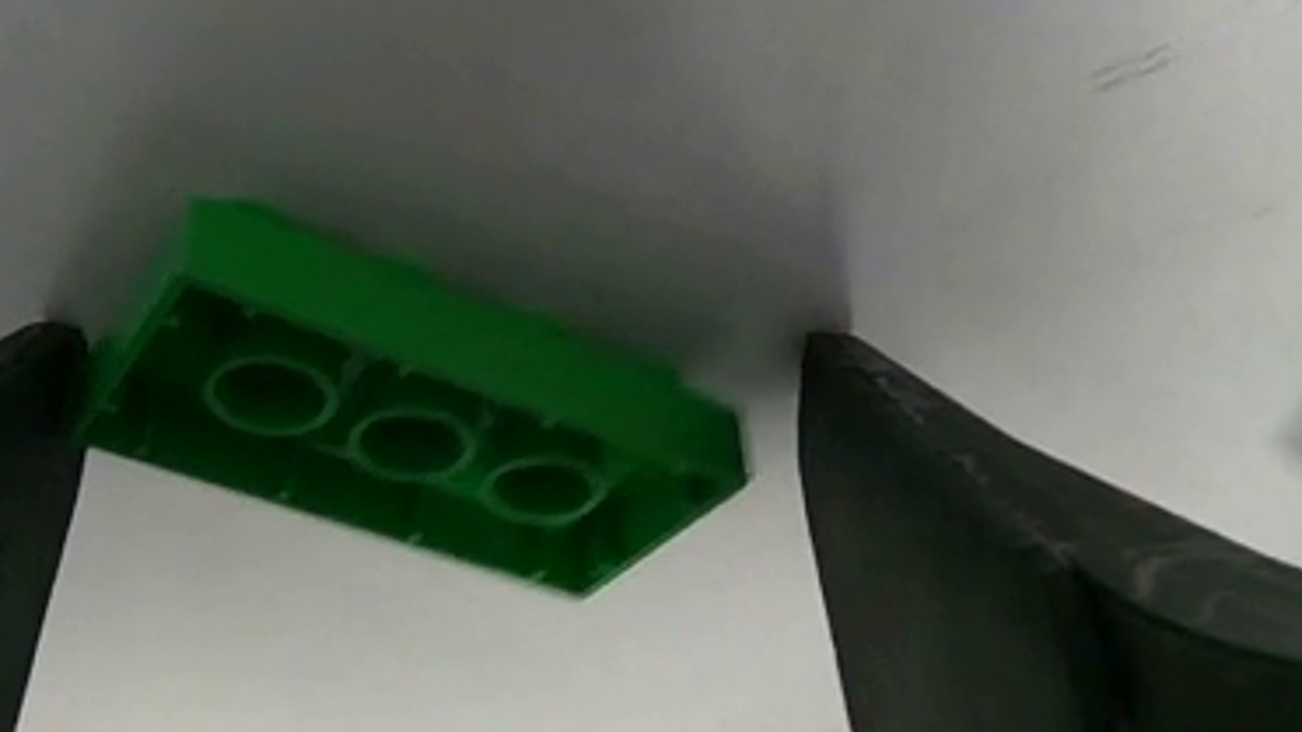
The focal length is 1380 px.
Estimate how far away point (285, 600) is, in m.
0.191
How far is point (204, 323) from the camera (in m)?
0.136
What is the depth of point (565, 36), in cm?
11.6
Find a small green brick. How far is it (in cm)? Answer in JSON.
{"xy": [306, 369], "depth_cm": 13.4}
